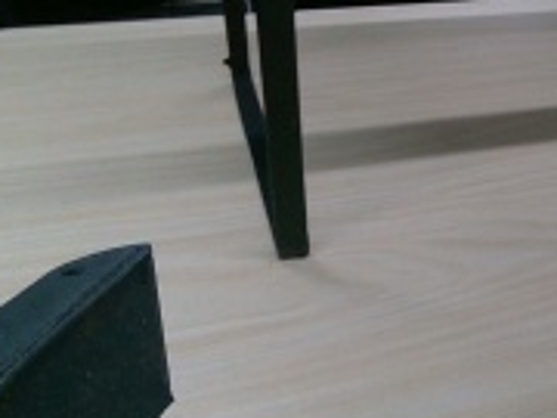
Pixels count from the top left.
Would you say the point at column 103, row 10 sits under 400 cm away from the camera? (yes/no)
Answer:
yes
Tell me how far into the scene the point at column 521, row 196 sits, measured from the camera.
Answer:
Roughly 32.9 cm.
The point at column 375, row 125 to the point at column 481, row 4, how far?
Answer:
It's about 29.5 cm.
